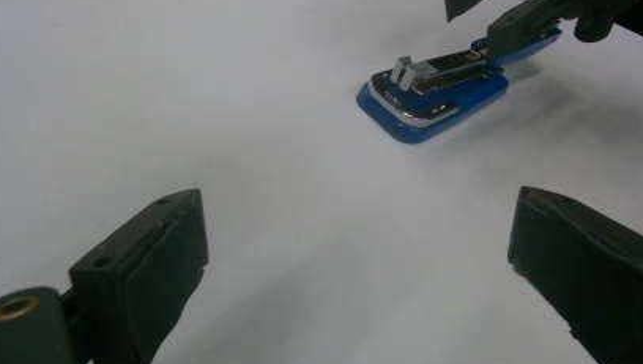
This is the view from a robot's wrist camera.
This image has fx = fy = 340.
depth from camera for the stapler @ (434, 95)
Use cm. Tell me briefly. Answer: Looks like 23.3cm.
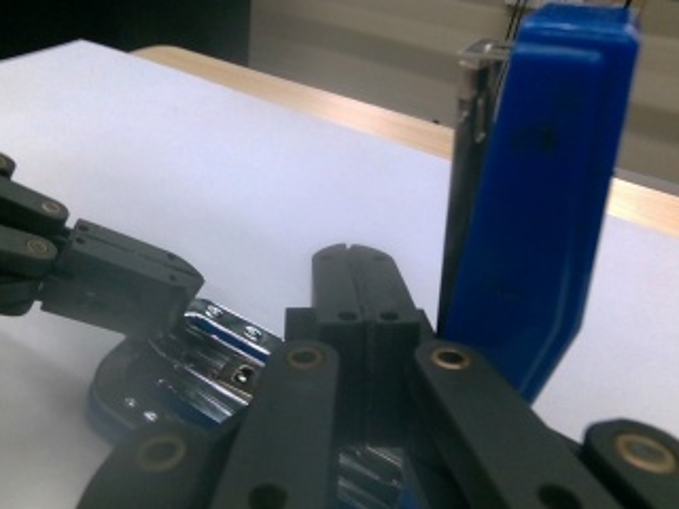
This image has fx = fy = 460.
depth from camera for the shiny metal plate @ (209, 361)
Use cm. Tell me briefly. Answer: Looks like 15.2cm.
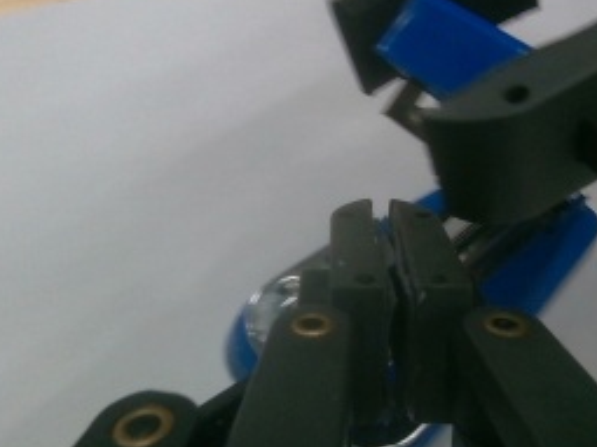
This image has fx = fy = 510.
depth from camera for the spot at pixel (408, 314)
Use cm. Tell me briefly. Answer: Looks like 6.5cm.
